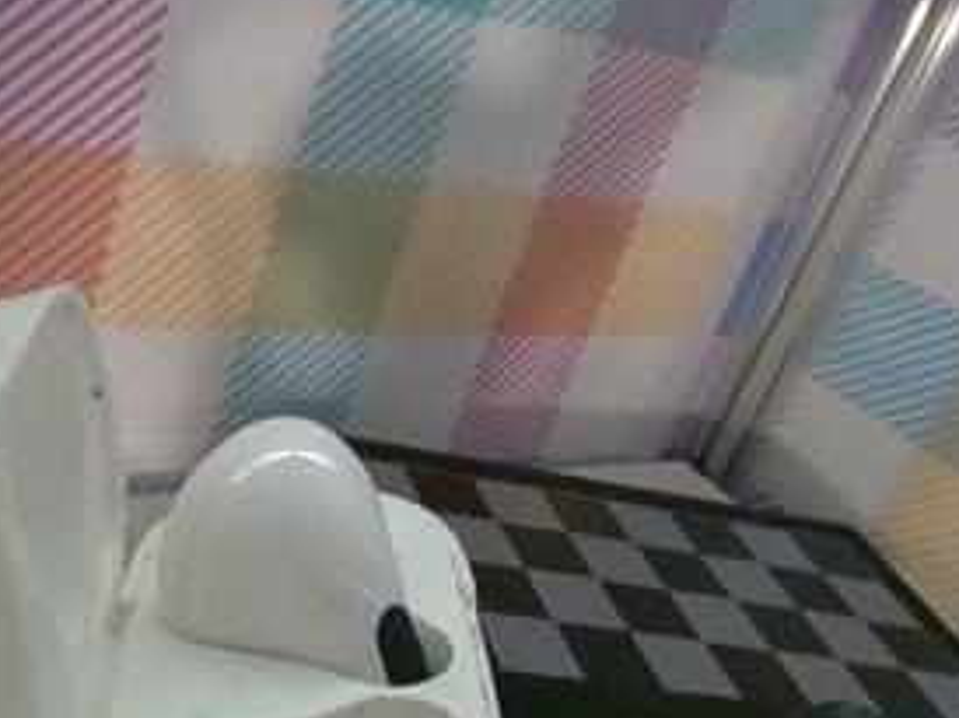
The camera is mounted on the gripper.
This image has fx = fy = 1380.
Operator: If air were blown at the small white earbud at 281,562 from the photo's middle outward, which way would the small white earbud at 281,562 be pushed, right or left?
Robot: Left.
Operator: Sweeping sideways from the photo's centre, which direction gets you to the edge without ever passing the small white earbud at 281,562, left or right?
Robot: Right.
